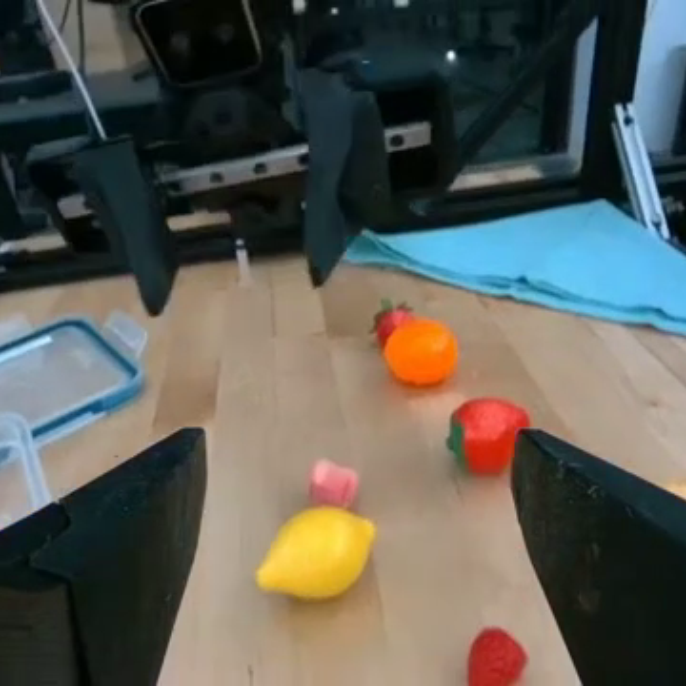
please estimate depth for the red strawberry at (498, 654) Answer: Around 26.2 centimetres.
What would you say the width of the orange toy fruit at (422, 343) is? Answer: Maybe 5.2 centimetres.
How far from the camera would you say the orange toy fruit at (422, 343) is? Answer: I'd say 44.8 centimetres.
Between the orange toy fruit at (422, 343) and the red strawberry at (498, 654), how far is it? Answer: I get 22.9 centimetres.
